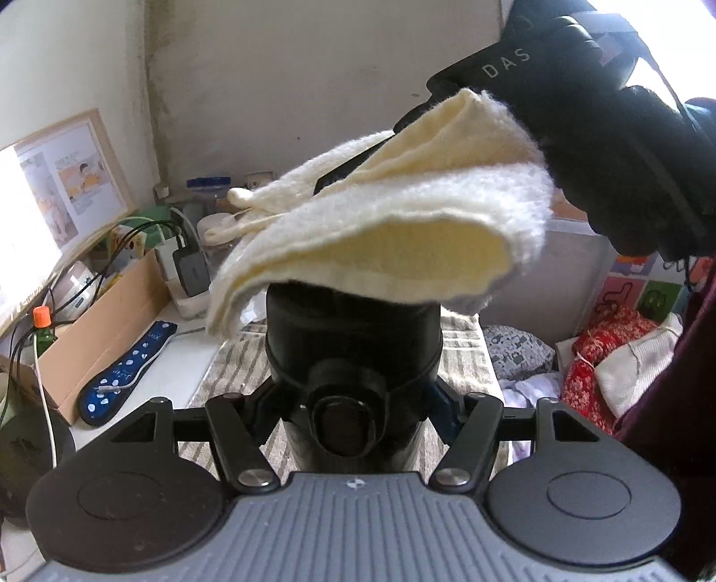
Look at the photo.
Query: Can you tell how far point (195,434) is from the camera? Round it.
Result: Roughly 3 inches
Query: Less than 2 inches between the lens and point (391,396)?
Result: Nope
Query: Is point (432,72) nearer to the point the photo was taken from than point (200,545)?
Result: Nope
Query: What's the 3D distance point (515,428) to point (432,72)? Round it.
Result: Roughly 23 inches
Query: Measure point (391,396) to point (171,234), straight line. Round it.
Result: Roughly 21 inches
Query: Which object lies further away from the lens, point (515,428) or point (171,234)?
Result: Point (171,234)
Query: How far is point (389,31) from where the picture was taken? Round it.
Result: Roughly 18 inches
